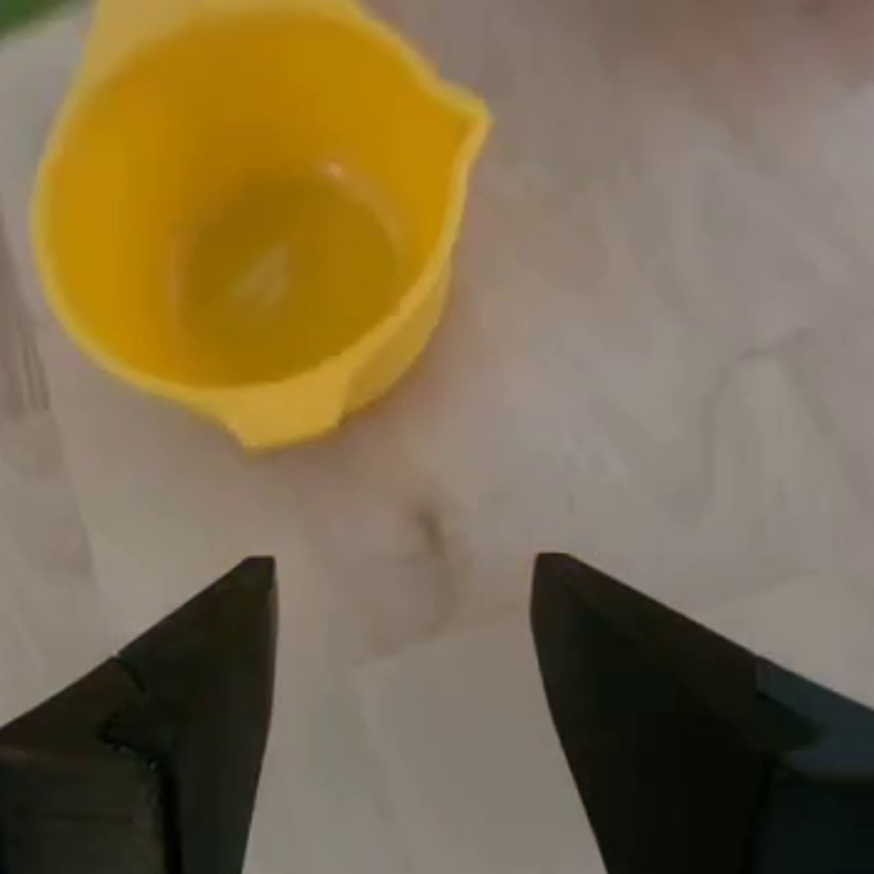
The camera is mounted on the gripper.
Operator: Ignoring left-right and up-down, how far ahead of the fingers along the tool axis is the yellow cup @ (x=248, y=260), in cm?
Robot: 8.5 centimetres more.
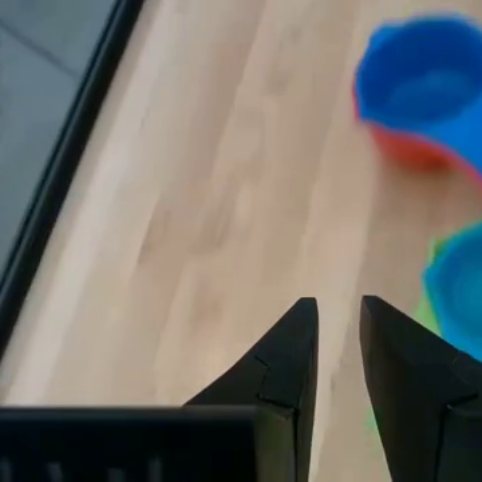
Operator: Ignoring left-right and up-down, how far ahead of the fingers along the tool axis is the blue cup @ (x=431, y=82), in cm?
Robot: 20.4 centimetres more.
